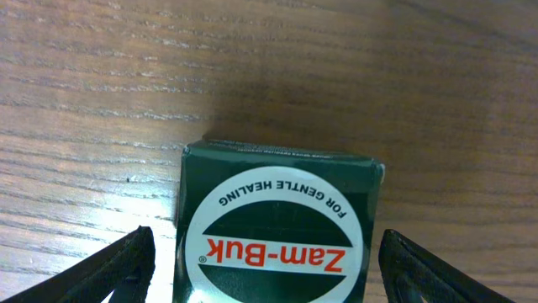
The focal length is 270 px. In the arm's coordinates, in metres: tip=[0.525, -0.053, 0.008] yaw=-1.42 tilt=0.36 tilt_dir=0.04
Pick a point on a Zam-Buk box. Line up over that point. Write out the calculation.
Zam-Buk box: at (277, 227)
Where the gripper would land: (265, 250)
Offset right in the image ≈ 0.003 m
Offset up in the image ≈ 0.013 m
Image right, in the arm's axes = (cos(yaw), sin(yaw)) = (cos(-1.42), sin(-1.42)) = (0.150, -0.989)
Image up, in the arm's axes = (-sin(yaw), cos(yaw)) = (0.989, 0.150)
Move = offset right * image right + offset up * image up = 0.003 * (0.150, -0.989) + 0.013 * (0.989, 0.150) = (0.013, -0.001) m
New position = tip + move = (0.525, -0.053) + (0.013, -0.001) = (0.538, -0.054) m
Distance to move = sqrt(0.013^2 + (-0.001)^2) = 0.013 m
Lined up already (within 0.02 m)? 0.013 < 0.02, so yes
